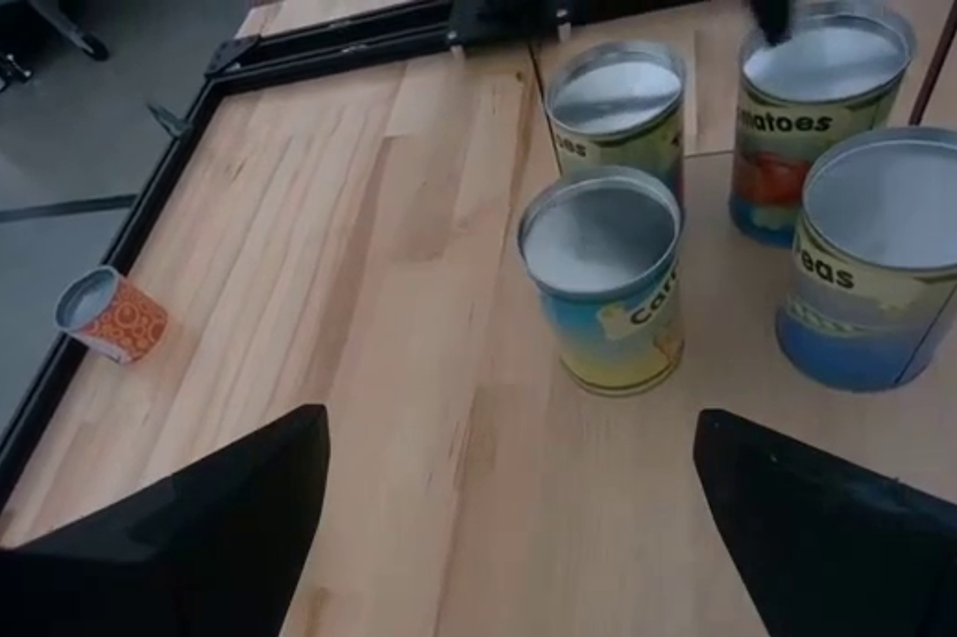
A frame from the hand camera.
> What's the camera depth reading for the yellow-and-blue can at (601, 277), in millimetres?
244mm
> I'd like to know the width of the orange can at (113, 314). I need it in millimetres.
84mm
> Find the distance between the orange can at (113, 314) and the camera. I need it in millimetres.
500mm
